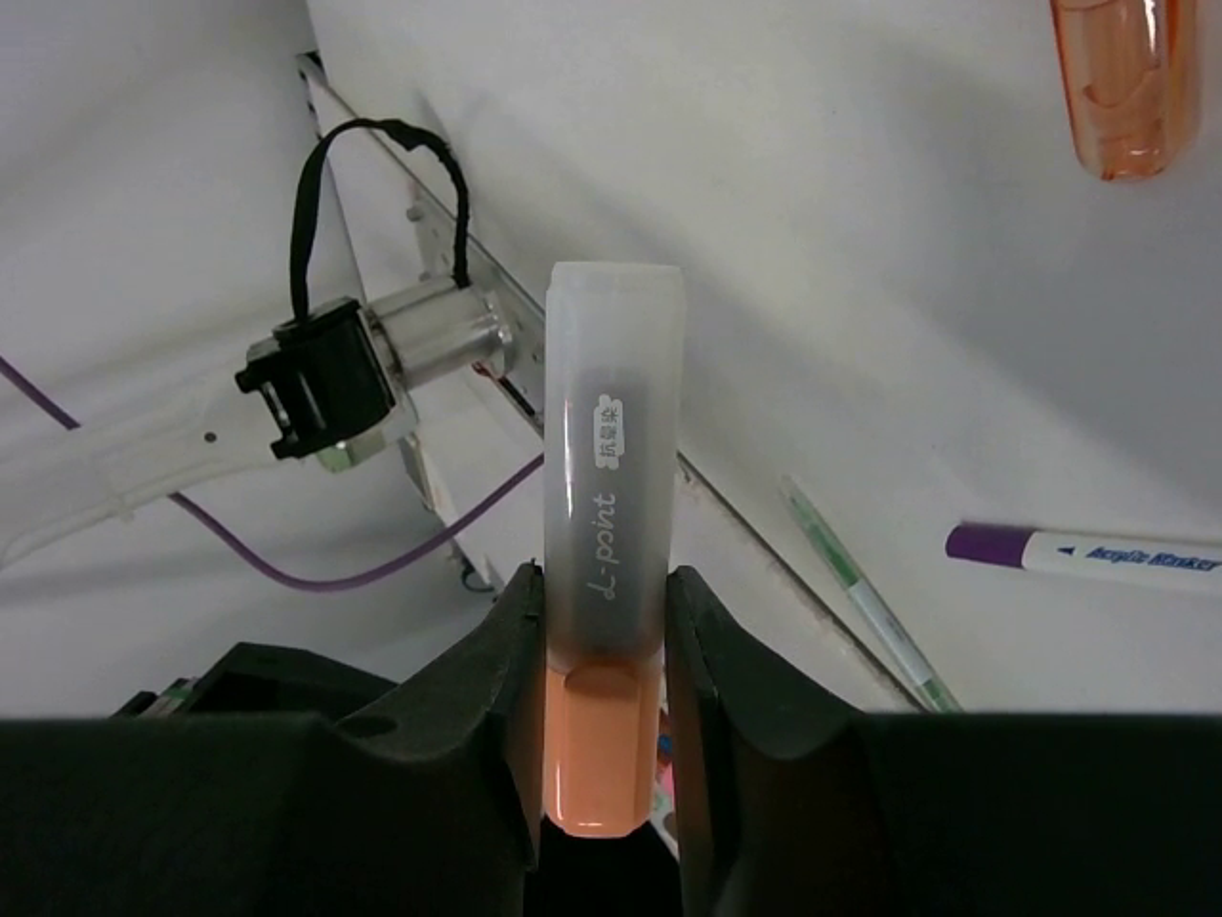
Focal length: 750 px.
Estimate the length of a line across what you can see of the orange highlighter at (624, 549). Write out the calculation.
Real span ≈ 2.2 cm
Edges: (544, 548), (668, 550)
Span in the image = √((668 - 544)² + (550 - 548)²) = 124 px
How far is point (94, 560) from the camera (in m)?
0.975
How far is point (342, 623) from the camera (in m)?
1.345
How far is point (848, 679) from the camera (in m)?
0.360
